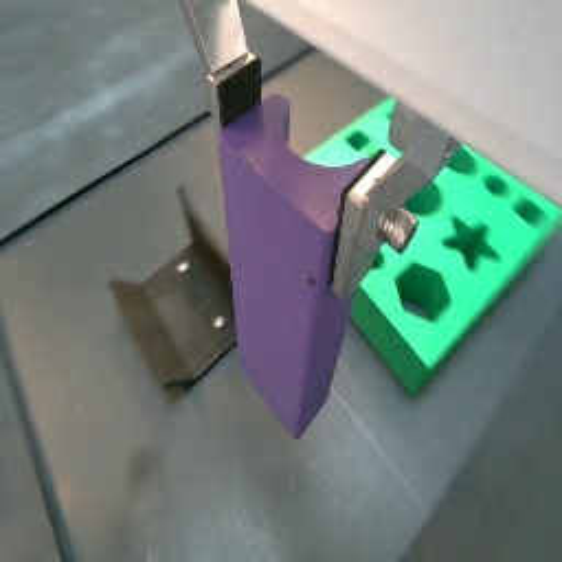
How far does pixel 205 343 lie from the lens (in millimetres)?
360

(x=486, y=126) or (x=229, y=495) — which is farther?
(x=229, y=495)

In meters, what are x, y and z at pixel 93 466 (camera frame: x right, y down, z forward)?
(-0.168, 0.129, 0.315)

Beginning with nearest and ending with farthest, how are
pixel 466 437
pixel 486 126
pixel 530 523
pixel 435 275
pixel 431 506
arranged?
pixel 486 126
pixel 530 523
pixel 431 506
pixel 466 437
pixel 435 275

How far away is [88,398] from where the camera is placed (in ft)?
1.130

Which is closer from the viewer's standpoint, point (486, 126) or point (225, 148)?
point (486, 126)

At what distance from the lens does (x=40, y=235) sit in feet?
1.476

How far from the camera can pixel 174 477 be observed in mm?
308

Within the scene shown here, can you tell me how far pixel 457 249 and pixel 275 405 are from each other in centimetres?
27.0

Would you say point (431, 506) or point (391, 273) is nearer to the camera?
point (431, 506)

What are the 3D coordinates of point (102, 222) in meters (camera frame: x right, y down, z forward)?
(-0.230, -0.058, 0.455)

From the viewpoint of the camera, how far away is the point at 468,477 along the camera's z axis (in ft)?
0.931

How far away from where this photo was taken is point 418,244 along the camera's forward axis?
353mm

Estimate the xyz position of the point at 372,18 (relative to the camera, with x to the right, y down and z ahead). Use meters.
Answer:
(0.021, -0.043, 0.074)

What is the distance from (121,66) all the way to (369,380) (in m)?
0.471

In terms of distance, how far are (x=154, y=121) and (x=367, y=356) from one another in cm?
40.1

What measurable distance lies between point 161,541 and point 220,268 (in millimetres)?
195

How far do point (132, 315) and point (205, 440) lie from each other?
0.120 meters

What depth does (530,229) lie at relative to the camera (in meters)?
0.355

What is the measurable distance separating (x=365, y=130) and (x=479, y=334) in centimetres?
22.7

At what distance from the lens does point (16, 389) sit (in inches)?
13.86

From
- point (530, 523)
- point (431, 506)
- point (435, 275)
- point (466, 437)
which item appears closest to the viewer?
point (530, 523)

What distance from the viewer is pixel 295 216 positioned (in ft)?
0.408
